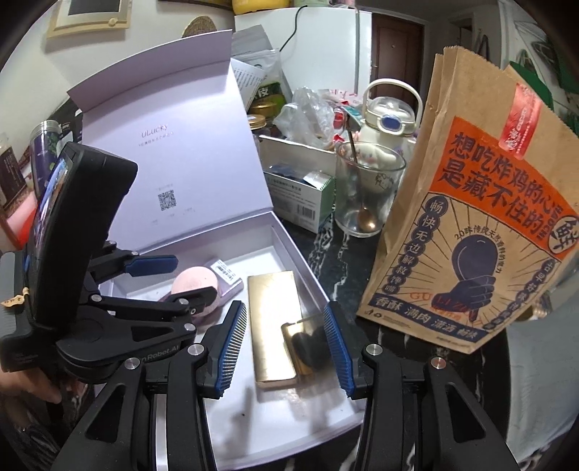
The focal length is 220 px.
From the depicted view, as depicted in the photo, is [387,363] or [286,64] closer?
[387,363]

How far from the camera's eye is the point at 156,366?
0.062 m

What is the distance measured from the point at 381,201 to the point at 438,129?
0.170 meters

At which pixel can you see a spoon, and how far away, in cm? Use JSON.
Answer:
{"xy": [367, 219], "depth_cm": 27.1}

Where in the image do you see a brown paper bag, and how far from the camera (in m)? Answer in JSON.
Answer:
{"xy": [470, 217], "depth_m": 0.098}

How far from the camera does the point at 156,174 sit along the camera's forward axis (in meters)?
0.208

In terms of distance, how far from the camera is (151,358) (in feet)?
0.298

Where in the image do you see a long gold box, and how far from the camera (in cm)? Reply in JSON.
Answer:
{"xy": [271, 319], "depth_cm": 17.8}

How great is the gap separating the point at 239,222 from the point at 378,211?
0.557 feet

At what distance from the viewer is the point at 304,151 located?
0.257 meters

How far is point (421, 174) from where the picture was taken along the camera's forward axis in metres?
0.106

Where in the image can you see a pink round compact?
[194,283]

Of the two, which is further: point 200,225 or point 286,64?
point 286,64

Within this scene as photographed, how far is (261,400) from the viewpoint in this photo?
162 millimetres

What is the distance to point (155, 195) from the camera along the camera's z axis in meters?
0.210

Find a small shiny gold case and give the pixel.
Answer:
(306, 341)

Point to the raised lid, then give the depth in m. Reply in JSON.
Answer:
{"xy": [163, 127], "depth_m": 0.204}

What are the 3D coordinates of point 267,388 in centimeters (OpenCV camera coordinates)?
(-1.5, 12.5, 17.0)

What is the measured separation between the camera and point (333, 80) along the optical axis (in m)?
0.636

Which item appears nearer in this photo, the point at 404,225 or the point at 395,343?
the point at 404,225

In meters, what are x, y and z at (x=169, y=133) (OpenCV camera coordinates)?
(-0.133, -0.130, 0.207)

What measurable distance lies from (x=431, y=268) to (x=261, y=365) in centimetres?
14.5

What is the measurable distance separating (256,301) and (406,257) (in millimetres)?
128
